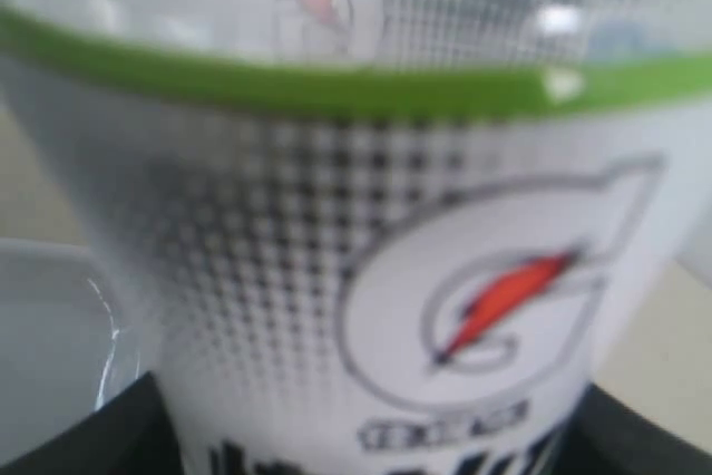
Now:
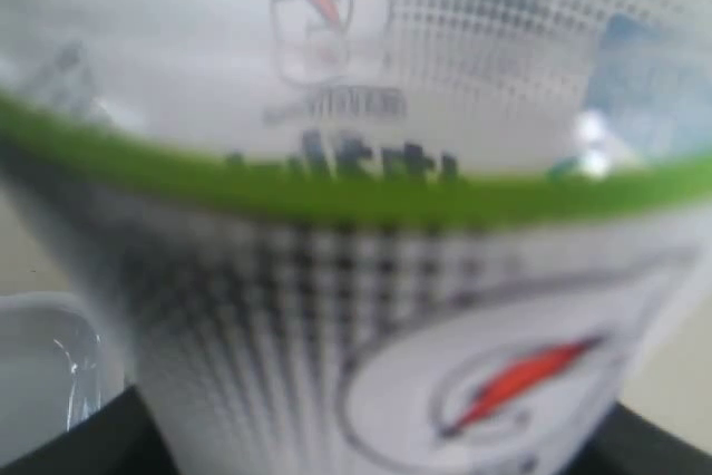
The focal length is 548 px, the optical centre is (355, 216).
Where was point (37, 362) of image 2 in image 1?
[67, 302]
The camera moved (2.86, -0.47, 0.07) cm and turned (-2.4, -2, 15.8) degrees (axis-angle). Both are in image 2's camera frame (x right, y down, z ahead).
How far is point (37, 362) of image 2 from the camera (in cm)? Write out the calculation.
Same point in image 1: (67, 302)
Lens distortion: small
Without the rotation = (67, 302) rotated by (2.4, 2, -15.8) degrees = (123, 348)
Shift in x = 123 - 37 = 86 px
Pixels from centre = 123 - 355 = -232 px
Depth = (focal length × move right - pixels from centre × move ahead) / shift = (548 × 2.86 - (-232) × 0.07) / 86 = (1567.28 - (-16.24)) / 86 = 1583.52 / 86 = 18.4 cm
